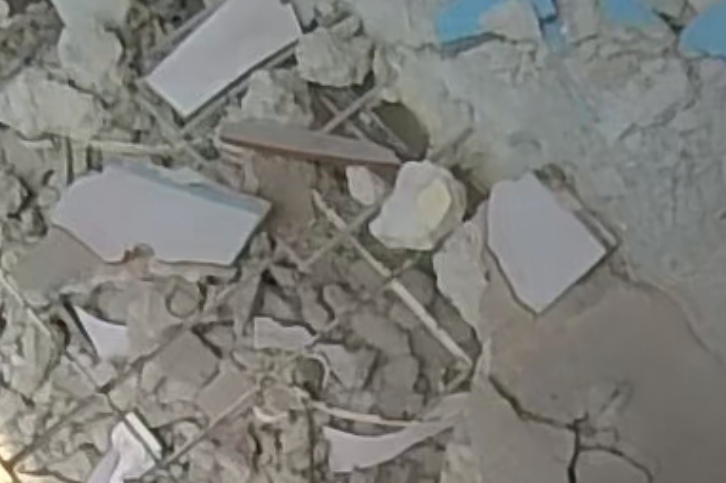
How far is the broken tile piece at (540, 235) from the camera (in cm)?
89.8
